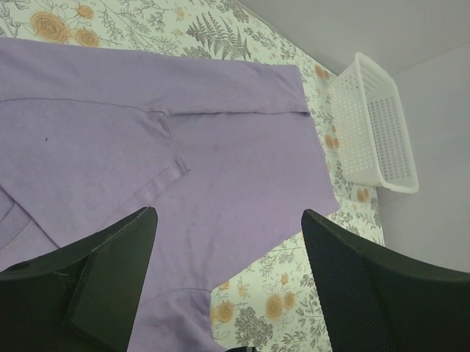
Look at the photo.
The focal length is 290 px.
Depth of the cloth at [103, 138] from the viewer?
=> approximately 34.8 cm
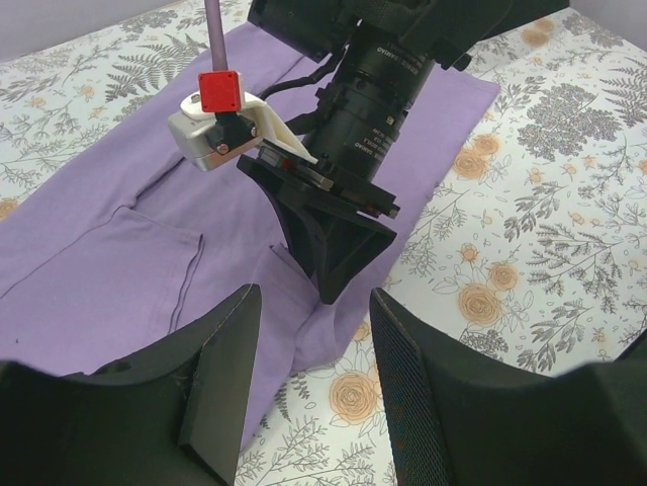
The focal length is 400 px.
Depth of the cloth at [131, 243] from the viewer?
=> approximately 38.2 cm
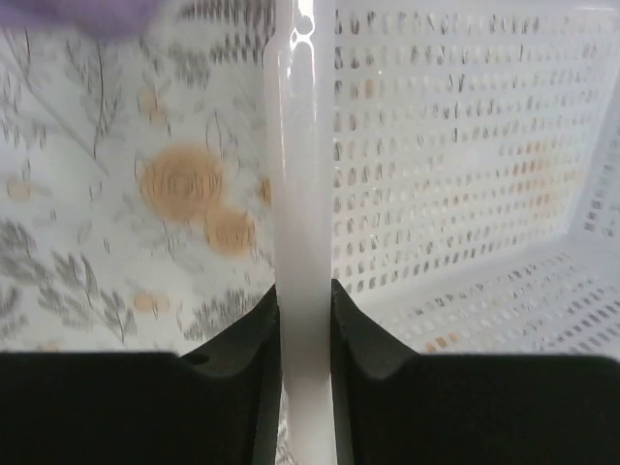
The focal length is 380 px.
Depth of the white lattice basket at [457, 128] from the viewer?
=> approximately 25.6 cm
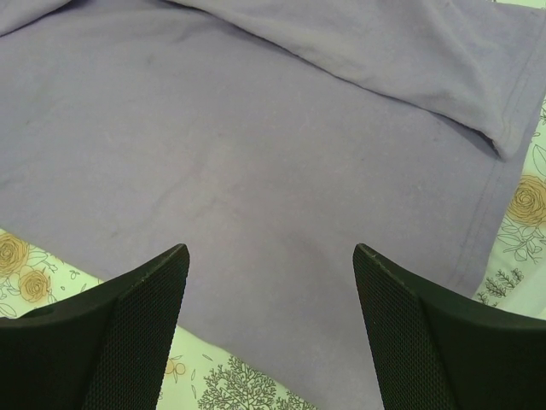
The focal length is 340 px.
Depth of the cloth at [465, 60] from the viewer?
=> approximately 26.1 cm
